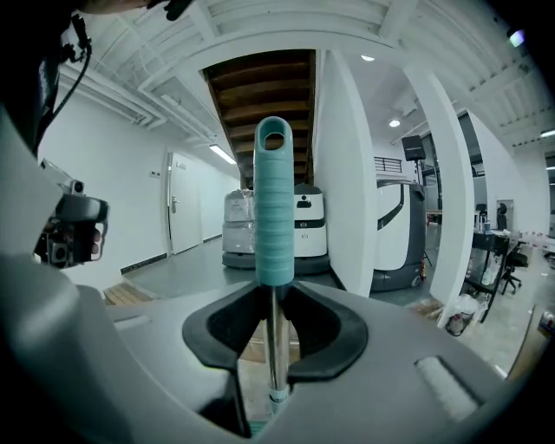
what is distance of the point at (x=181, y=170) to the camera
No need to be exact.
Answer:
Close to 2.3 m.
What depth would a depth sensor at the camera report for the point at (x=269, y=143)? No need to be exact.
Answer:
1.9 m from the camera.
how far apart the point at (x=242, y=124) and the point at (x=181, y=170)
No need to be exact.
Answer:
1.6 m
Please determine how far apart the point at (x=269, y=143) and the point at (x=174, y=174) are. No need to be exact.
Answer:
I'd say 1.9 m.
Estimate the real-world distance between the point at (x=384, y=206) and the point at (x=387, y=160). No need to be exact.
Answer:
Looks like 7.3 m.
